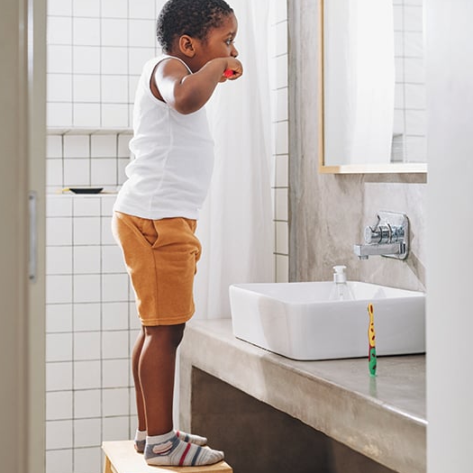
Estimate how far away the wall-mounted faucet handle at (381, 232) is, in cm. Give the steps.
Opposite edges: (364, 234), (404, 233)
True size: about 11.1 cm
Size in pixels = sqrt((404 - 364)^2 + (234 - 233)^2) = 40 px
Focal length: about 880 px
Depth = focal length * true size / size in pixels = 880 * 11.1 / 40 = 244.2 cm
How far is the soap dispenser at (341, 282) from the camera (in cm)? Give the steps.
Opposite edges: (342, 265), (342, 300)
True size: about 10.5 cm
Size in pixels = 300 - 265 = 35 px
Depth = focal length * true size / size in pixels = 880 * 10.5 / 35 = 264.0 cm
